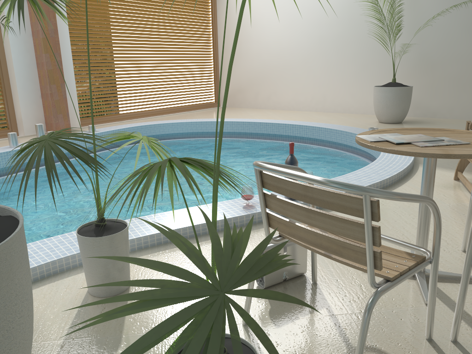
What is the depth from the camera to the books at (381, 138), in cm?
198.9
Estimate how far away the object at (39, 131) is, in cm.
591.7
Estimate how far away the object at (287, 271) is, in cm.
209.4
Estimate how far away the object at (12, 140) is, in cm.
555.5
